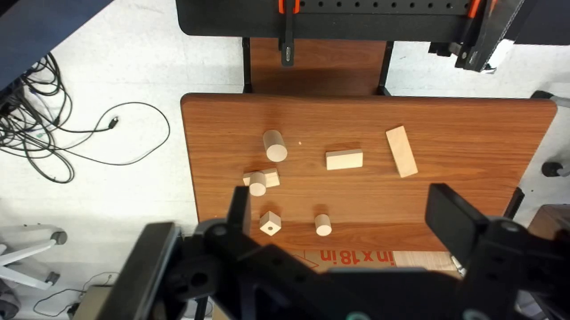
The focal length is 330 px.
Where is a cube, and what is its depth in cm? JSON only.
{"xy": [270, 223], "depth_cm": 62.6}
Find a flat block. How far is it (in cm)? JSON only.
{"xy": [344, 160], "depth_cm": 55.5}
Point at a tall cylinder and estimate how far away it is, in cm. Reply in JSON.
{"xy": [275, 146], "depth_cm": 49.6}
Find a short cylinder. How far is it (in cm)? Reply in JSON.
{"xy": [322, 225], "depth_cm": 62.0}
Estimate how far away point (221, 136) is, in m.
0.541
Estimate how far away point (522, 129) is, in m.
0.545
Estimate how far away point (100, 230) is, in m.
1.724
